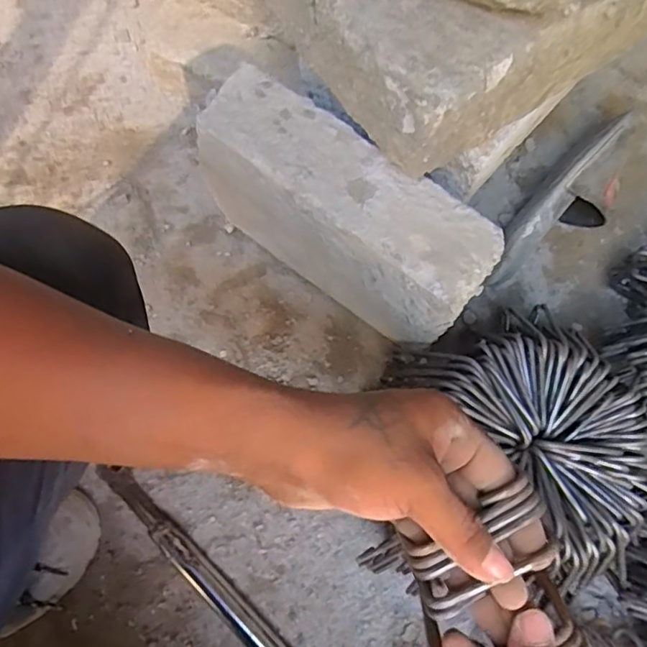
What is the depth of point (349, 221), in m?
0.463
